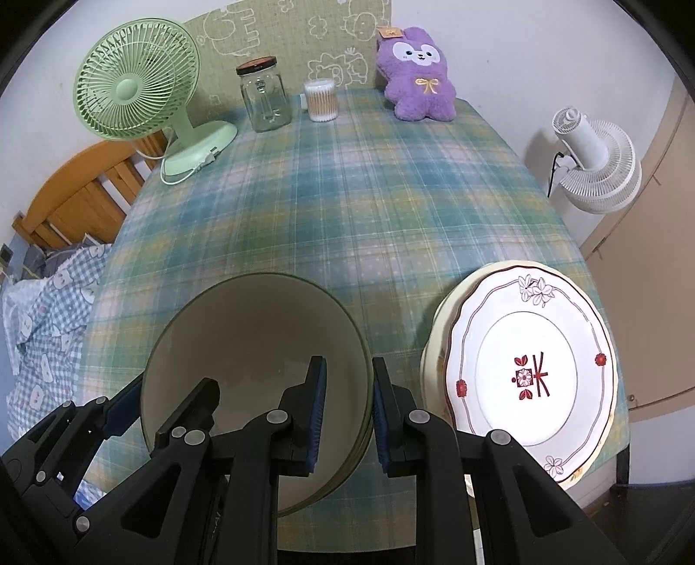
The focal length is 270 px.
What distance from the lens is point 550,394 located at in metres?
0.164

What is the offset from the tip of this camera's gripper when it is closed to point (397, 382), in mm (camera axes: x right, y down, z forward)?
(41, 33, 79)

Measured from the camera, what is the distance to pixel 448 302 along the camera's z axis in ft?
0.631

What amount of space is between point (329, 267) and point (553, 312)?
21.9 centimetres

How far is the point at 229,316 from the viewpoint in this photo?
14.6cm

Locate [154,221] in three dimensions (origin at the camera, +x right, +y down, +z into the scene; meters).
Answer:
(-0.299, -0.119, 0.330)

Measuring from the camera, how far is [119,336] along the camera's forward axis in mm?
245

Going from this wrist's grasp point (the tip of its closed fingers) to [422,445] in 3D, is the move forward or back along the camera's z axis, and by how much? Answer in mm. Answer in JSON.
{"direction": "back", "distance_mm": 61}

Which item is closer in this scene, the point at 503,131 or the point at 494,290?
the point at 494,290

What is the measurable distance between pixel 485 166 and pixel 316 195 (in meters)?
0.255

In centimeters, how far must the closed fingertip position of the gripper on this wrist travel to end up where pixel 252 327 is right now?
6.3

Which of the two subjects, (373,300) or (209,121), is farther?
(209,121)

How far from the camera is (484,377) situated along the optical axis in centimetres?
17.5

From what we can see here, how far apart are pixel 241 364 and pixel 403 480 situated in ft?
0.496

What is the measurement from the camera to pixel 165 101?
23.9 cm

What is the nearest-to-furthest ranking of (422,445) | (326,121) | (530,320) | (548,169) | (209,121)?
(422,445), (530,320), (326,121), (209,121), (548,169)

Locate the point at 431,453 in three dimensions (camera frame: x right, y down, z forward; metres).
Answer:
(0.023, 0.042, 0.061)

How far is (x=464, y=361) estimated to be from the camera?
16.3cm

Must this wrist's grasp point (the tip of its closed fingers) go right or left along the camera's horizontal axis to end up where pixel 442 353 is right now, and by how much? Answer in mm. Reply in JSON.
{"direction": "right", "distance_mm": 65}

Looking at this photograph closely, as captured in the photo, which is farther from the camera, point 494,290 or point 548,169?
point 548,169

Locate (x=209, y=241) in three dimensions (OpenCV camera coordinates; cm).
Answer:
(-16.8, -6.9, 29.5)

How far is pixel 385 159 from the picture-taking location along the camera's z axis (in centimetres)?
33.9

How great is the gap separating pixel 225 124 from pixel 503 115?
2.197 feet

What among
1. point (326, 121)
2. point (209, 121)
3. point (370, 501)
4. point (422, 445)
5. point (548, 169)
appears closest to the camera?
point (422, 445)

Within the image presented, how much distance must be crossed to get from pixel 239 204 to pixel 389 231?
7.82 inches

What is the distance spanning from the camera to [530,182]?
310 millimetres
